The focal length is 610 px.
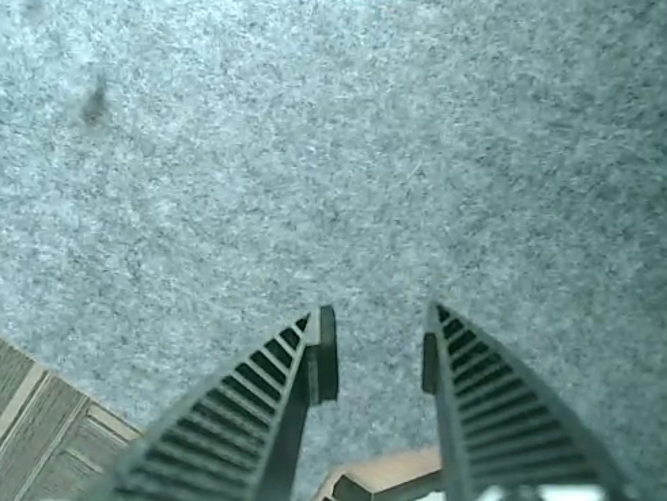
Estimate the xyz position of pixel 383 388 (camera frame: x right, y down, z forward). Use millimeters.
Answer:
(19, 53, 237)

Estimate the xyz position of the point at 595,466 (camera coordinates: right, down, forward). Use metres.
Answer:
(0.031, 0.026, 0.073)

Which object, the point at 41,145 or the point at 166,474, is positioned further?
the point at 41,145

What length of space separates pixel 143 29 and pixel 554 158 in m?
0.149

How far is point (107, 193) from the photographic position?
0.760 feet

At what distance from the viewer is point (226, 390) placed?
0.108 meters

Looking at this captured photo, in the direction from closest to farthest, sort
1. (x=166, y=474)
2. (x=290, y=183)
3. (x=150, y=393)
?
1. (x=166, y=474)
2. (x=290, y=183)
3. (x=150, y=393)

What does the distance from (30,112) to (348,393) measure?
0.156 m

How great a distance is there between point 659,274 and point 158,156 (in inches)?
7.24

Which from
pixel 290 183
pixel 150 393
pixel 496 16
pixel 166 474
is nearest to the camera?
pixel 166 474

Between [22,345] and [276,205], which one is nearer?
[276,205]

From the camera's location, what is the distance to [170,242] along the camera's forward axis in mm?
233

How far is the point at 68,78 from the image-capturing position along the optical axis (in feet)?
0.728

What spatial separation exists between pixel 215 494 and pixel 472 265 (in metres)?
0.153

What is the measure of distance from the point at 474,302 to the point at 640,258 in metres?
0.060

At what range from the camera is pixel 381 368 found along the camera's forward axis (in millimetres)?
235

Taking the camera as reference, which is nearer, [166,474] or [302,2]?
[166,474]

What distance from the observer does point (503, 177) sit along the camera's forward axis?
21.0 centimetres

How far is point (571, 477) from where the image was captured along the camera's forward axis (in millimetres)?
73

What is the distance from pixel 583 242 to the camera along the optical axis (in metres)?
0.212

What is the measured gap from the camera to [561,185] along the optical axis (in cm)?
20.8

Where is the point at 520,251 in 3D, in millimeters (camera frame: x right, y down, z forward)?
(67, 1, 215)

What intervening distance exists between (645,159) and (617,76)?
0.098 ft
